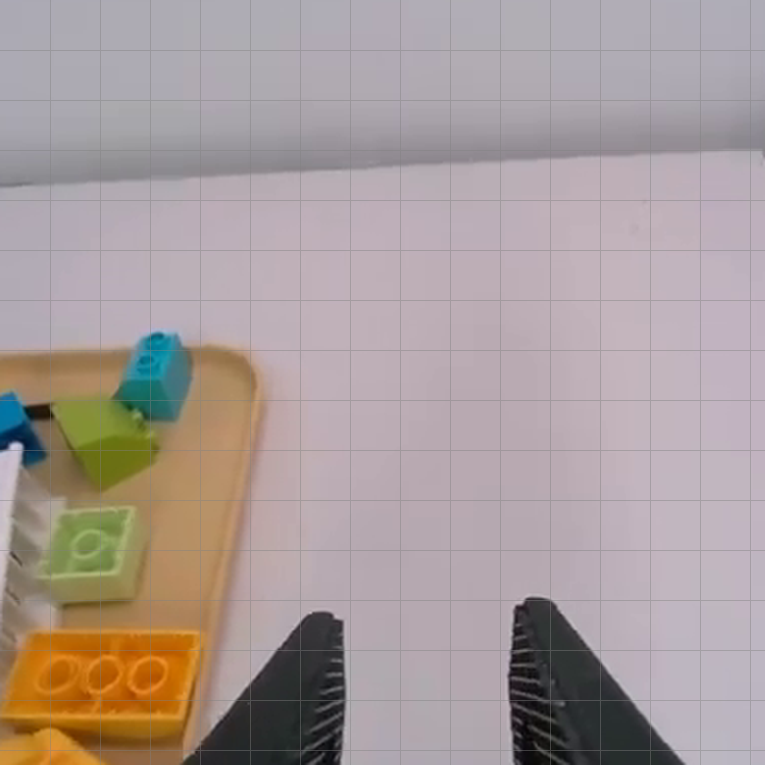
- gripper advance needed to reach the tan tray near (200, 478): 9 inches
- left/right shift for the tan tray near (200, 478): 4 inches to the left
